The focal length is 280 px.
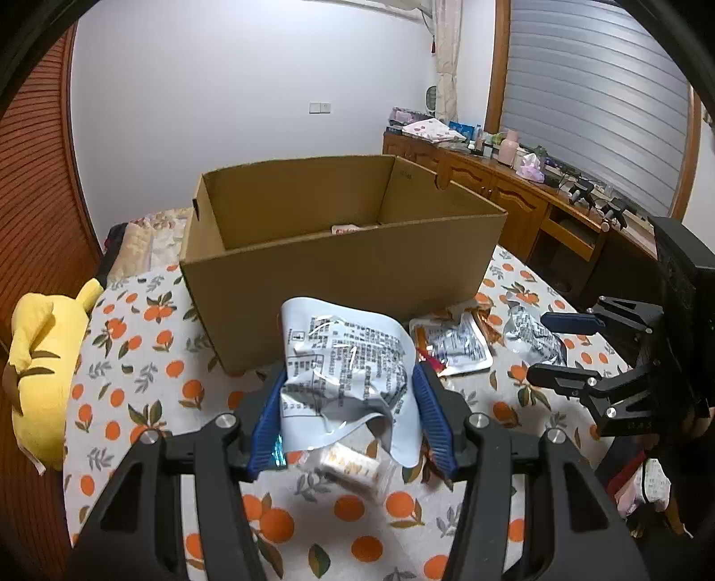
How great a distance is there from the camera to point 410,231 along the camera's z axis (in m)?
0.208

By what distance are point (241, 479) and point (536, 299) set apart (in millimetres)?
423

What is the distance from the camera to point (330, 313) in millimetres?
116

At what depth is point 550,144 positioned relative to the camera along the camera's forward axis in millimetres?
1246

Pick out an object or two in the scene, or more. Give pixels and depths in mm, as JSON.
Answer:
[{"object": "cardboard box", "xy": [338, 264], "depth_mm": 199}, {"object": "crumpled white pouch", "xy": [345, 356], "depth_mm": 103}]

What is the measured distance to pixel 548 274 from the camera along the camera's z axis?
139.0cm

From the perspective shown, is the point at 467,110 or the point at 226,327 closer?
the point at 226,327

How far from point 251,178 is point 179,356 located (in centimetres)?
25.1

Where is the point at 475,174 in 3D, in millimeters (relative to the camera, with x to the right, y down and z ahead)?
(718, -734, 1417)

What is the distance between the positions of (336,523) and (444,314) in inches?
9.74

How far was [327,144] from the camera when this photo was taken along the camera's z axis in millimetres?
1964

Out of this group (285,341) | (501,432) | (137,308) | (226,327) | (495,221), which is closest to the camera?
(501,432)

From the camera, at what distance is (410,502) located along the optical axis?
0.155 meters

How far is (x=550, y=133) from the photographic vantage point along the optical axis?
121.7cm

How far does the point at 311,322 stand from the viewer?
113mm

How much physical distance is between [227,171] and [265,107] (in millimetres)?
1776

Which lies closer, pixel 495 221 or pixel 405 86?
pixel 495 221

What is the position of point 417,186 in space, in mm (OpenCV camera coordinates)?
(92, -164, 379)
